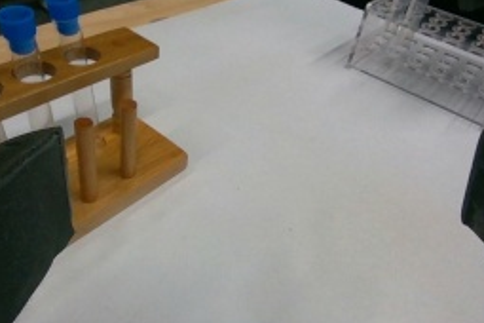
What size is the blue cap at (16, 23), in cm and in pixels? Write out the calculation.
Actual span ≈ 2.2 cm
Endpoints: (16, 6), (16, 52)
Span in pixels = 52 − 6 = 46 px
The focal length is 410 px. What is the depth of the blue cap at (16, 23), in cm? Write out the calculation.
Distance = focal length × actual span ÷ span in pixels = 410 × 2.2 ÷ 46 = 19.6 cm
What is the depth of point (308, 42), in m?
0.501
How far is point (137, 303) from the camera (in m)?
0.217
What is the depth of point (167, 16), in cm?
55.1
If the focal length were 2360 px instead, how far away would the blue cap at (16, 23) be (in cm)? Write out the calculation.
Distance = focal length × actual span ÷ span in pixels = 2360 × 2.2 ÷ 46 = 112.9 cm
